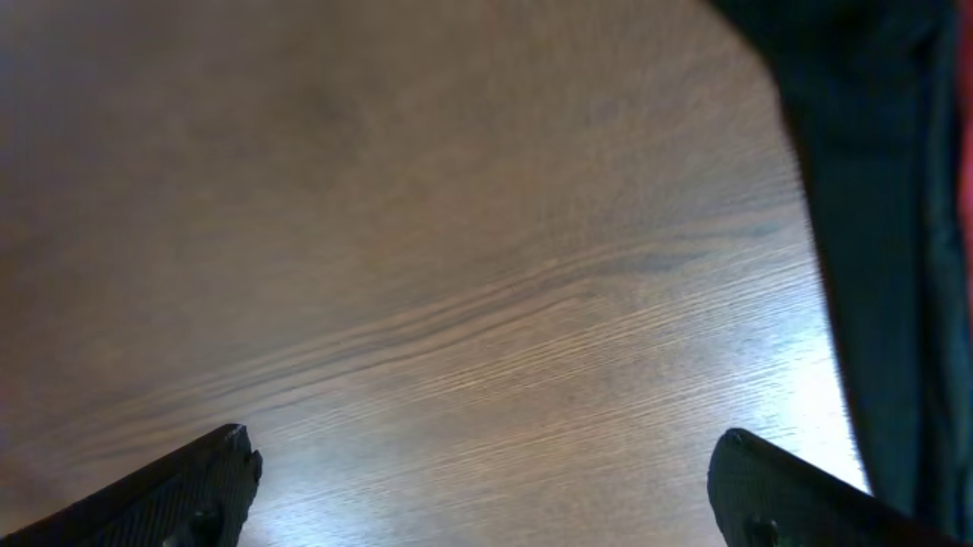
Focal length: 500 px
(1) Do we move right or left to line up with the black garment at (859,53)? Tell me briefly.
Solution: To center on the black garment at (859,53), the arm must translate right.
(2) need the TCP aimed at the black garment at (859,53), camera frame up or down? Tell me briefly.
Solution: In the gripper's camera frame, the direction toward the black garment at (859,53) is up.
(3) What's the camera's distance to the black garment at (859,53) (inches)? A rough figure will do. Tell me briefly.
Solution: The black garment at (859,53) appears at a camera distance of 9 in.
